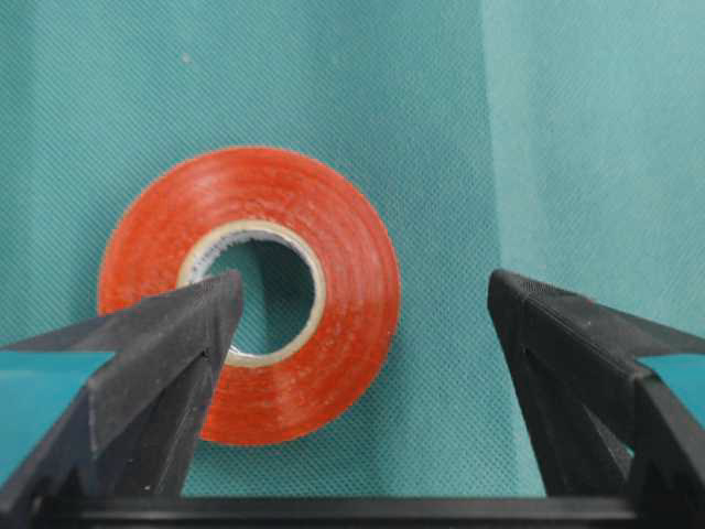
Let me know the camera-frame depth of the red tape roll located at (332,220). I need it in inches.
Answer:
Roughly 6.6 in.
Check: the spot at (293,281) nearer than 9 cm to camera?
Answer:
No.
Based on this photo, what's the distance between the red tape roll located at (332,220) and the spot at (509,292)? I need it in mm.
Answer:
It comes to 45 mm.
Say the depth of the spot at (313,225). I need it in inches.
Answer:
The spot at (313,225) sits about 6.6 in away.
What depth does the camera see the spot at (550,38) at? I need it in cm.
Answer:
19.7 cm or so.
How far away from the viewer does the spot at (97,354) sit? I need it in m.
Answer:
About 0.105 m from the camera.
